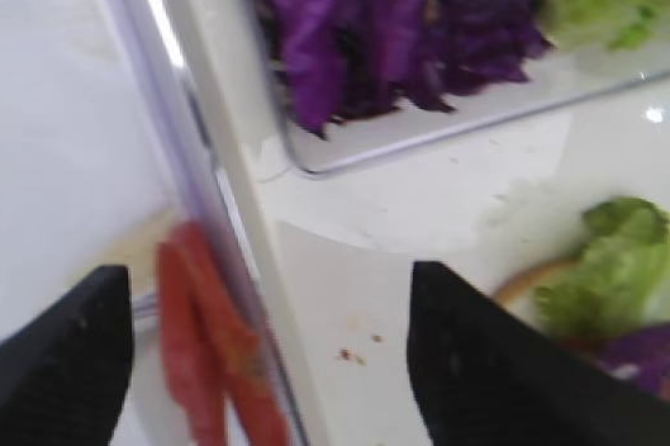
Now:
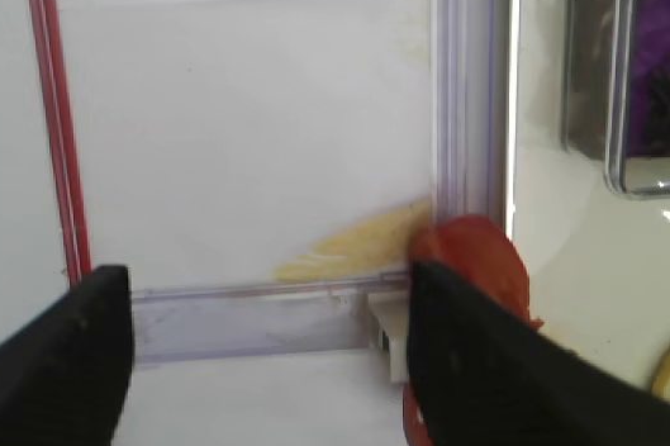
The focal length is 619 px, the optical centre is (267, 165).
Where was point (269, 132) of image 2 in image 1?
out of view
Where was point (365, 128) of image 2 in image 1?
[74, 146]
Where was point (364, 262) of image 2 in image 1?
hidden
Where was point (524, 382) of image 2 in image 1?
on the gripper
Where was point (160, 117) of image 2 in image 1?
out of view
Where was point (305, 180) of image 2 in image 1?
[28, 217]
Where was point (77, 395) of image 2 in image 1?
on the gripper
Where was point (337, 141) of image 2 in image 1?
[48, 167]
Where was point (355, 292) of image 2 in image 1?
hidden
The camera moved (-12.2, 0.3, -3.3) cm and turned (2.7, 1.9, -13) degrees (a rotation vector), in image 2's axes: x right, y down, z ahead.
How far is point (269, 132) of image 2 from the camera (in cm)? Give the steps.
Match in image 1: out of view, so can't triangulate
Depth: about 26.8 cm
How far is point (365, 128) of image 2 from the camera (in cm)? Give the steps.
Match in image 1: (74, 146)
Lens distortion: small
Corrected for the turn = (74, 146) rotated by (-2.7, -1.9, 13) degrees = (58, 129)
Parallax in x = 58 - 365 = -307 px
Pixels from centre = 58 - 267 = -209 px
Depth = (focal length * move right - pixels from centre * move ahead) / parallax = (619 * (-12.2) - (-209) * (-3.3)) / (-307) = (-7551.8 - 689.7) / (-307) = -8241.5 / (-307) = 26.8 cm
